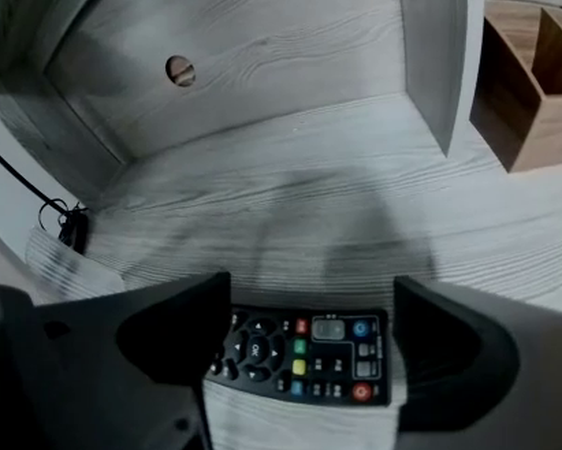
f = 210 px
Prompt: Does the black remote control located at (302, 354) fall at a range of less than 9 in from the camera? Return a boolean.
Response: true

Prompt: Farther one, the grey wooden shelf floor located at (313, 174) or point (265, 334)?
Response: Of the grey wooden shelf floor located at (313, 174) and point (265, 334), the more remote from the camera is the grey wooden shelf floor located at (313, 174).

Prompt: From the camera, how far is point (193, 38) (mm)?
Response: The distance between the lens and point (193, 38) is 187 mm.

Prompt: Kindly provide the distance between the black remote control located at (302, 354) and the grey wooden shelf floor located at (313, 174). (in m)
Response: The black remote control located at (302, 354) and the grey wooden shelf floor located at (313, 174) sit about 0.145 m from each other.

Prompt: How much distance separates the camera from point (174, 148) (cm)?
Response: Point (174, 148) lies at roughly 36.5 cm from the camera.

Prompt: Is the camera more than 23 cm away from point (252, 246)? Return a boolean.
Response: false

